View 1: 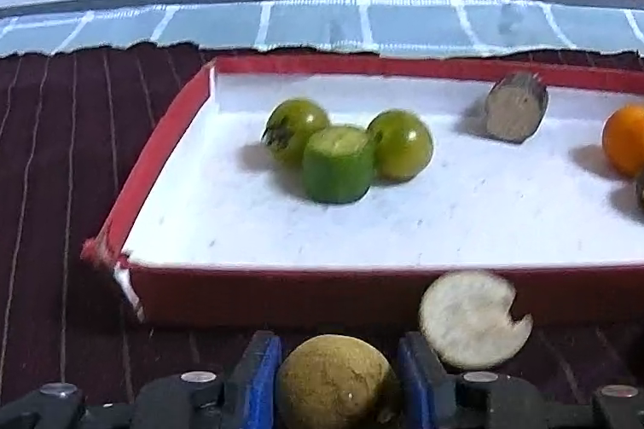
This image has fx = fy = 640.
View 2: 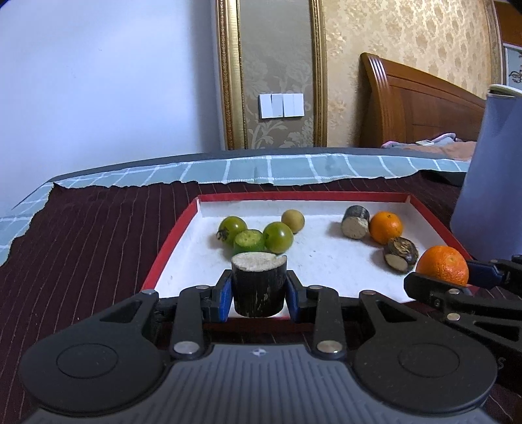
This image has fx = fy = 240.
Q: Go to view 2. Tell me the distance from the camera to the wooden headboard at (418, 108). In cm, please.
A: 96.3 cm
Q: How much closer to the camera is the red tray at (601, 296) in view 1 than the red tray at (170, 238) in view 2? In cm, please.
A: 3.4 cm
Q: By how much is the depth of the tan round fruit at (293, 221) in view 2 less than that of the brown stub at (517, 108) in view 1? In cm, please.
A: 5.2 cm
